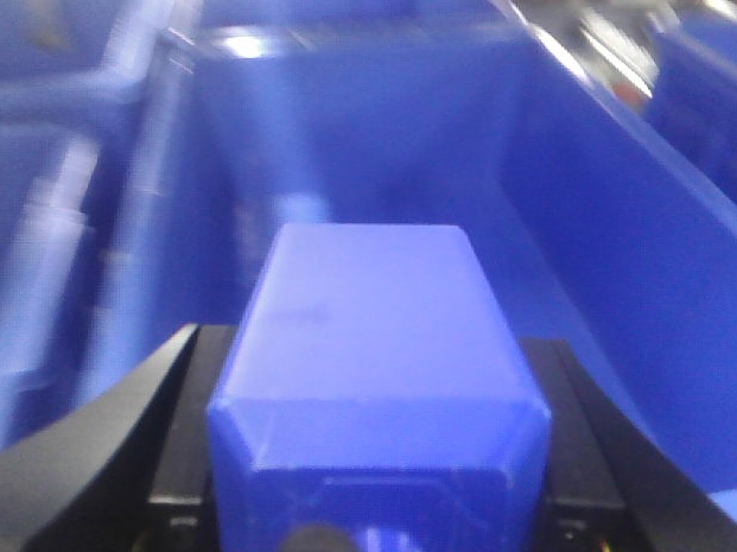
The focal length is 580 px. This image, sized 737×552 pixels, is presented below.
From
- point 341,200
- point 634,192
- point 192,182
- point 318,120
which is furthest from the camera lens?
point 341,200

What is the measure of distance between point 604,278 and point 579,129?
12.4 centimetres

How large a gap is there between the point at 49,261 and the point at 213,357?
0.263 m

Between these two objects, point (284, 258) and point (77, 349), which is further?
point (77, 349)

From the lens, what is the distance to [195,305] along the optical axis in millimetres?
409

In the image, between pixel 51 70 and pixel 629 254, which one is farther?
pixel 51 70

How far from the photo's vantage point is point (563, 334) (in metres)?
0.495

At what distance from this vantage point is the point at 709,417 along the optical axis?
0.376 m

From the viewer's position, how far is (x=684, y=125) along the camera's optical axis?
55.3cm

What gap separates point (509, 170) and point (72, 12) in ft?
1.816

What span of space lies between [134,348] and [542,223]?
41.0 centimetres

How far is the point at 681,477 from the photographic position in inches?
3.07

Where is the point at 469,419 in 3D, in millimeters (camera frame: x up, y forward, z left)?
(-18, 73, -12)

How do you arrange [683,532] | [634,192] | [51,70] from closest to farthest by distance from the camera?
[683,532] → [634,192] → [51,70]

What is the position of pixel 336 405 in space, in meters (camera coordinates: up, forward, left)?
(-0.016, 0.073, 0.004)

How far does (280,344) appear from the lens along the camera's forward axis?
8.3 cm

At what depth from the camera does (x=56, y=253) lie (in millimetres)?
325

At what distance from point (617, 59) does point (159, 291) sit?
2.917 ft

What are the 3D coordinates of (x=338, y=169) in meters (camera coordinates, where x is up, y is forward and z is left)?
(0.114, 0.619, 0.032)

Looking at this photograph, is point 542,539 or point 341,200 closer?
point 542,539

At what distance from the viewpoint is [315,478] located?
0.068 meters

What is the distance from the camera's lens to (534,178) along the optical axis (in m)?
0.572

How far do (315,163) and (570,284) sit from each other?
28.0cm
